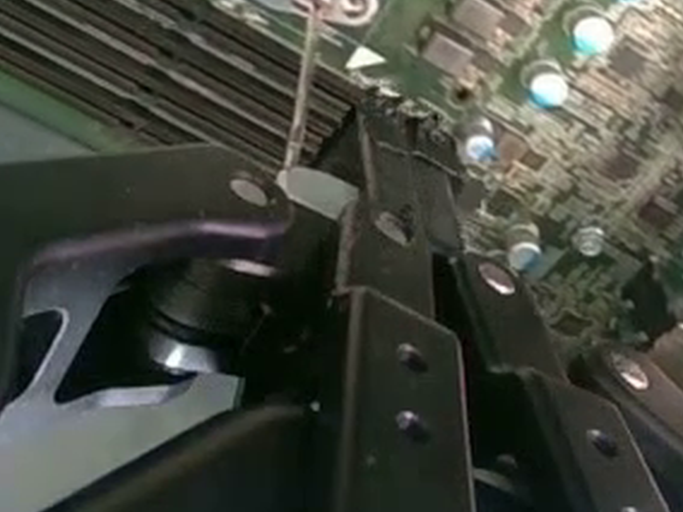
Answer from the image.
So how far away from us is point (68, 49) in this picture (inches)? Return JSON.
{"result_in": 8.1}
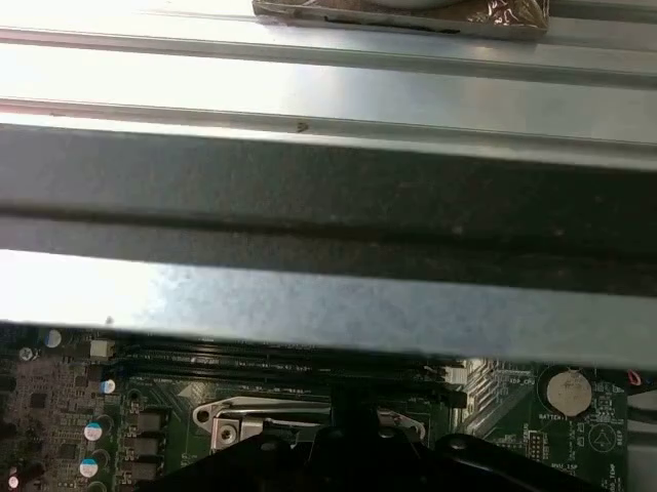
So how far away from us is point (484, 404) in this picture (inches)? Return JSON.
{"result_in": 7.1}
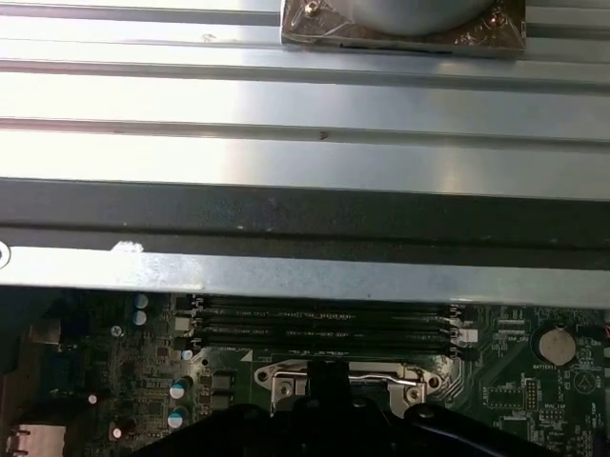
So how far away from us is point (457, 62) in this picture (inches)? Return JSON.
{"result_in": 9.8}
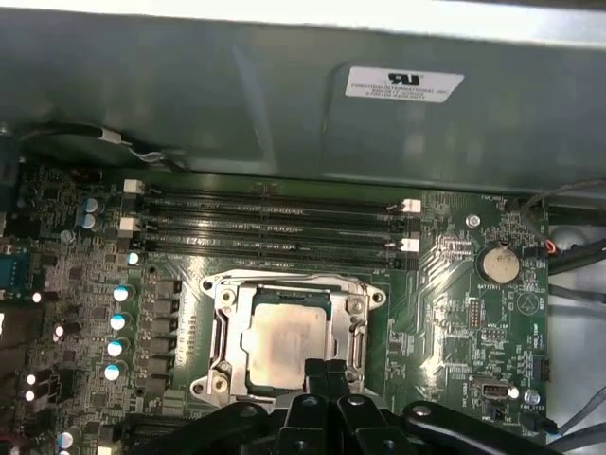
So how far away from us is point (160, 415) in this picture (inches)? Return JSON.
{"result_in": 7.9}
